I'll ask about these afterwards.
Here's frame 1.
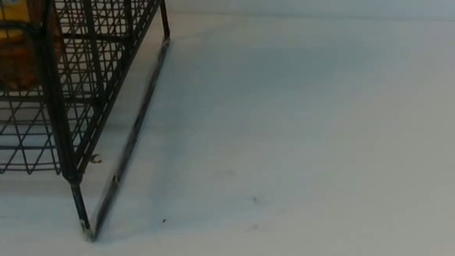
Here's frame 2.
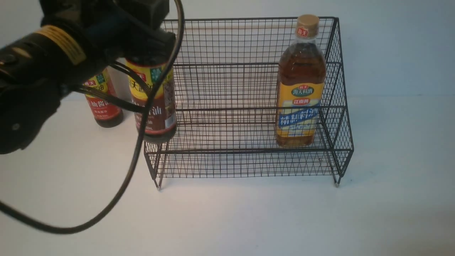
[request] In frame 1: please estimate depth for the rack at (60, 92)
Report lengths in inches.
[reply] 13.7
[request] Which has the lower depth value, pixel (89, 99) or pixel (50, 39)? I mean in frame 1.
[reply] pixel (50, 39)
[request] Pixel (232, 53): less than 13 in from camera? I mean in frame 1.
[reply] no
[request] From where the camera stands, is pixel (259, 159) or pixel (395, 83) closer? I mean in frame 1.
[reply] pixel (259, 159)
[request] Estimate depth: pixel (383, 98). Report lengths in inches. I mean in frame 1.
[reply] 19.0
